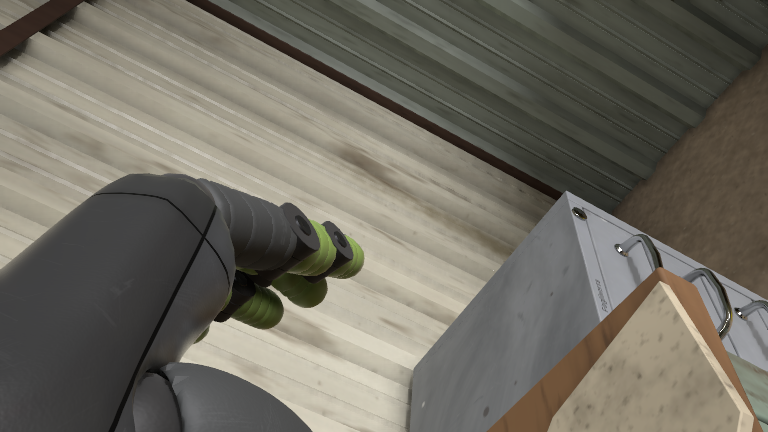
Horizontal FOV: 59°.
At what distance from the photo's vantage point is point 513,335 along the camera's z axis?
835 millimetres

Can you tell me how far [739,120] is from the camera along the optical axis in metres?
1.644

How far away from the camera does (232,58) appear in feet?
5.291

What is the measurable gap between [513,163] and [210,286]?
6.035ft

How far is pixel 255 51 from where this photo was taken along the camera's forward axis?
64.73 inches

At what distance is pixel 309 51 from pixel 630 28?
0.817 m

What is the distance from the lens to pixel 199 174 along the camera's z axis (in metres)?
1.234

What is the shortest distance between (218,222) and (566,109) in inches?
70.56

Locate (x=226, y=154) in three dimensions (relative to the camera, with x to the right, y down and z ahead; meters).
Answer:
(-0.308, -0.120, 1.320)

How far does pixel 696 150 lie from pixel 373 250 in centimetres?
95.8

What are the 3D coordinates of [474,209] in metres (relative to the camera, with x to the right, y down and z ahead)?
(0.216, -0.015, 1.611)

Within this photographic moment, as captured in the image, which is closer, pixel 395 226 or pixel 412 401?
pixel 412 401

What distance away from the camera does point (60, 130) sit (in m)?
1.114

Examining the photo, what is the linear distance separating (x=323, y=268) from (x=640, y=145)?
1.830 metres

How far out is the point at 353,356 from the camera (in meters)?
1.079

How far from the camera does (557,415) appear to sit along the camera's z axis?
0.413 meters

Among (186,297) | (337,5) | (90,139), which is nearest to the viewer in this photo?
(186,297)

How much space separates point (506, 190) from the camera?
177.8 centimetres

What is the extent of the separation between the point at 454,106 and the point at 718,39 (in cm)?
67.0

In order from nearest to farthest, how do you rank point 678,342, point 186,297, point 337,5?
point 186,297 → point 678,342 → point 337,5

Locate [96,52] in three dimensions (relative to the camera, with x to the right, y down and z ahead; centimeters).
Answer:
(-57.5, -32.7, 135.3)

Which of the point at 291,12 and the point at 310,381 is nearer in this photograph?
the point at 310,381
